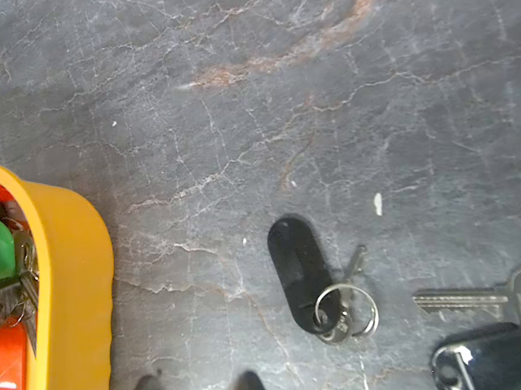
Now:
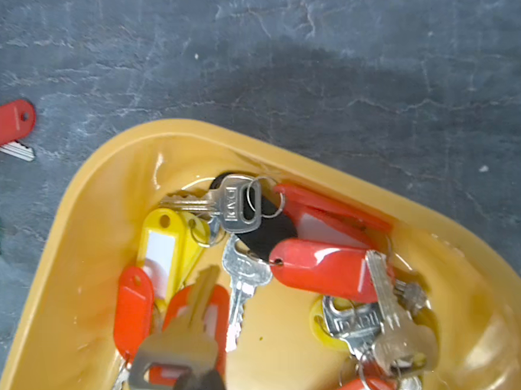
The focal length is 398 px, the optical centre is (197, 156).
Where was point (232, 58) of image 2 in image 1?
out of view
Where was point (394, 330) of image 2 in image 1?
hidden
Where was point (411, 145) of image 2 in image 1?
[74, 126]
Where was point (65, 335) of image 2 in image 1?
out of view
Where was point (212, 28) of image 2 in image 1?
out of view
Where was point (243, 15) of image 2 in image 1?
out of view
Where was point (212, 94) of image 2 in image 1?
out of view
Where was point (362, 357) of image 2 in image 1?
hidden
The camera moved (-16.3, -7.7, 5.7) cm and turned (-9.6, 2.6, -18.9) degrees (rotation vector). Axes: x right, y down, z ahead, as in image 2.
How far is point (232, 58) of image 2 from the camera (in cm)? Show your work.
Match in image 1: out of view, so can't triangulate
Depth by eye ≈ 20.2 cm
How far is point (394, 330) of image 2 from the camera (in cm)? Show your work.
Match in image 1: hidden, so can't triangulate
Depth by eye ≈ 16.0 cm
